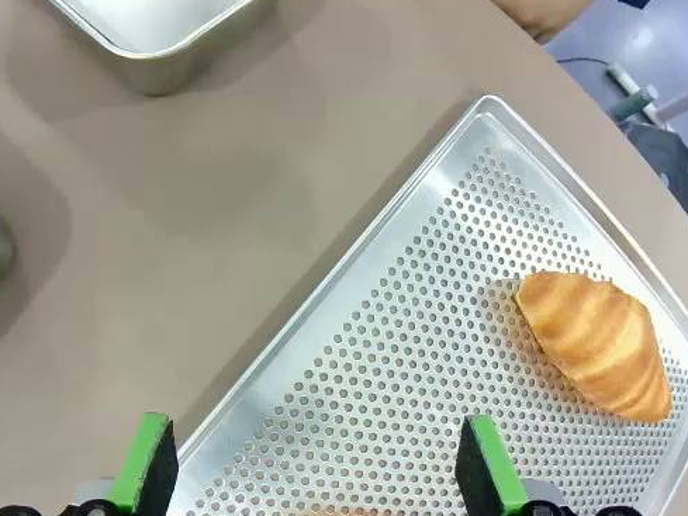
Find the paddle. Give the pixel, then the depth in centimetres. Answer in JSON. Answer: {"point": null, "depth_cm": null}
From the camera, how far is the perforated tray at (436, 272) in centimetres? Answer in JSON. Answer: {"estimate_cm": 28.9}
